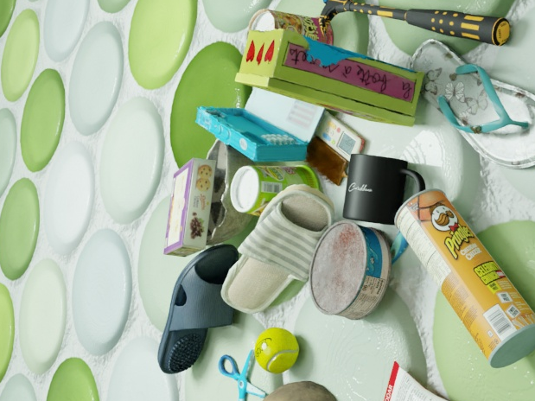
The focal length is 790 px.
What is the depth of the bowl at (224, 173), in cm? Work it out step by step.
Edges: (217, 140), (217, 244)
Real size ≈ 17.1 cm
Size in pixels = 244 - 140 = 104 px
Depth = focal length × real size / size in pixels = 790 × 17.1 / 104 = 129.9 cm
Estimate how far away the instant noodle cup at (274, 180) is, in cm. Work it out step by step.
Edges: (229, 190), (320, 190)
Real size ≈ 13.8 cm
Size in pixels = 320 - 229 = 91 px
Depth = focal length × real size / size in pixels = 790 × 13.8 / 91 = 119.8 cm
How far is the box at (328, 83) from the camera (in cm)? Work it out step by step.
Edges: (244, 51), (418, 100)
Real size ≈ 23.8 cm
Size in pixels = √((418 - 244)² + (100 - 51)²) = 181 px
Depth = focal length × real size / size in pixels = 790 × 23.8 / 181 = 103.9 cm
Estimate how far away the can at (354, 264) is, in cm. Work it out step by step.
Edges: (349, 220), (349, 319)
Real size ≈ 13.6 cm
Size in pixels = 319 - 220 = 99 px
Depth = focal length × real size / size in pixels = 790 × 13.6 / 99 = 108.5 cm
